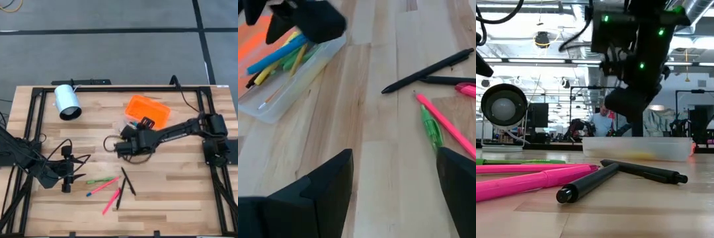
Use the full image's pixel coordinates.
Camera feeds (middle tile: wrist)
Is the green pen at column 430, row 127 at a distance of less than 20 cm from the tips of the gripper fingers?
yes
